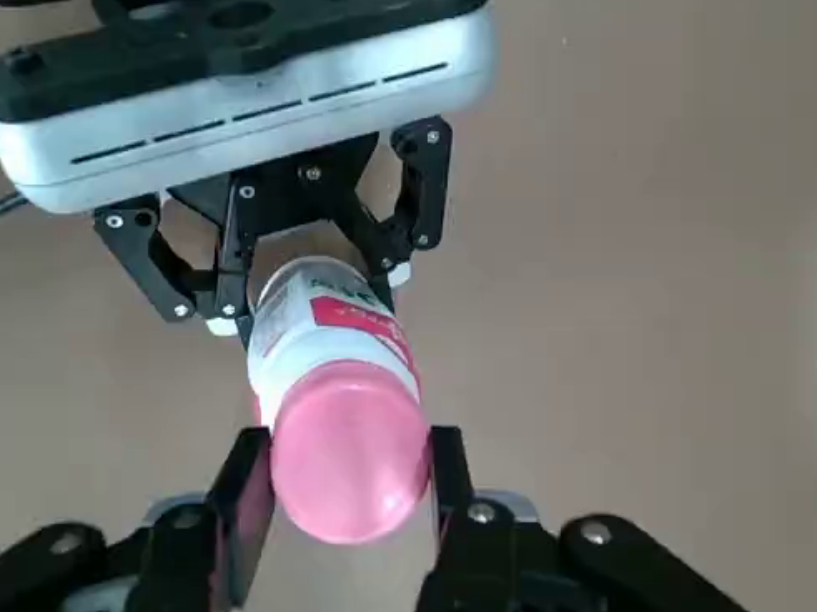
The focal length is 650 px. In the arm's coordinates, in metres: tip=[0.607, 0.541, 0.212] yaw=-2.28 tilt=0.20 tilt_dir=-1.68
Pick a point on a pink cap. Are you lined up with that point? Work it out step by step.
Pink cap: pixel (341, 448)
Where the gripper would land: (354, 452)
Error right in the image ≈ -0.004 m
Error up in the image ≈ 0.005 m
Image right, in the arm's axes = (cos(yaw), sin(yaw)) = (cos(-2.28), sin(-2.28)) = (-0.651, -0.759)
Image up, in the arm's axes = (-sin(yaw), cos(yaw)) = (0.759, -0.651)
Move = error right × image right + error up × image up = -0.004 × (-0.651, -0.759) + 0.005 × (0.759, -0.651) = (0.006, 0.000) m
New position = tip + move = (0.607, 0.541) + (0.006, 0.000) = (0.613, 0.541) m
Length of the move = √(0.006² + 0.000²) = 0.006 m
Lined up (within 0.02 m)? 0.006 < 0.02, so yes
